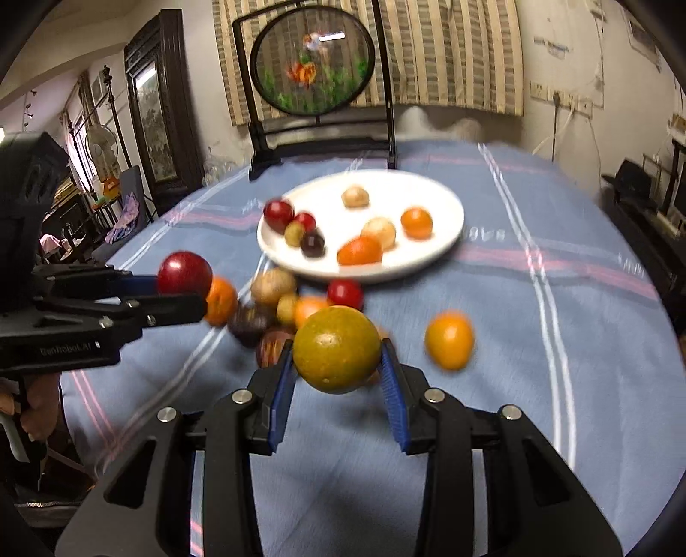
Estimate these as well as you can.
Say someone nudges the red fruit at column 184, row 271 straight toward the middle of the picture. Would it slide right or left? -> right
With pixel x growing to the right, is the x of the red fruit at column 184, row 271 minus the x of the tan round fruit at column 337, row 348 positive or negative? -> negative
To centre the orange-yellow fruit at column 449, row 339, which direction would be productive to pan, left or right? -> right
